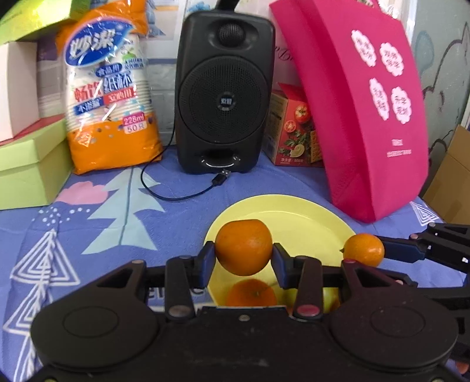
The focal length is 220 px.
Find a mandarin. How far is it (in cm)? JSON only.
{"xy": [243, 243], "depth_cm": 13.5}
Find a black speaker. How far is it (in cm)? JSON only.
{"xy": [226, 53], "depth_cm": 22.4}
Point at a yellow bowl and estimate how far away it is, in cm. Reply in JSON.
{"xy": [305, 228], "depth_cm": 25.7}
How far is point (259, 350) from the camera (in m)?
0.044
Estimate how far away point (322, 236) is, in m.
0.250
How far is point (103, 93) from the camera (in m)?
0.232
